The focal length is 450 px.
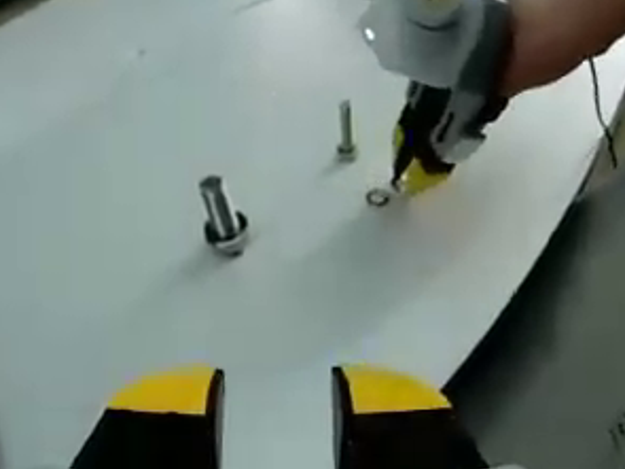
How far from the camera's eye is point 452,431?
0.080 m

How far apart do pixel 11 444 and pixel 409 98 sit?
0.412 m

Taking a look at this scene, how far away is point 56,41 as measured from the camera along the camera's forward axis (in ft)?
2.321

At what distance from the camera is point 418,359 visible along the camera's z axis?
29.3cm

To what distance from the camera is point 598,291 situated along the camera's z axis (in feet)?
0.970

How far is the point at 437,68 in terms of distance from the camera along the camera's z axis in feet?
0.792

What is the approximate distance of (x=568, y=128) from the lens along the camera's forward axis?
0.426 metres

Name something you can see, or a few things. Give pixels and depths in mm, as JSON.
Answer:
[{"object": "worktop", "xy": [54, 164], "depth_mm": 457}, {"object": "stud", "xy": [221, 217], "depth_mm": 333}]

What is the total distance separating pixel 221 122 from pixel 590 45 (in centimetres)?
37.6

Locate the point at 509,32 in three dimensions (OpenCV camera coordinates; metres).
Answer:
(0.125, -0.119, 0.239)

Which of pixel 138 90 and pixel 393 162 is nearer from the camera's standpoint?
pixel 393 162

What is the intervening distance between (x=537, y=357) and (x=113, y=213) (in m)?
0.384

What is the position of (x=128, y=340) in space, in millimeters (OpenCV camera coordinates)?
(-137, 84, 315)

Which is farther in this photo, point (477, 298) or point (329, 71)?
point (329, 71)

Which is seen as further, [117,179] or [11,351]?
[117,179]

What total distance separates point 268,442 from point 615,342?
0.799 ft

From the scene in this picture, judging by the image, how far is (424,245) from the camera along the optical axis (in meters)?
0.352

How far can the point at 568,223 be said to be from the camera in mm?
361
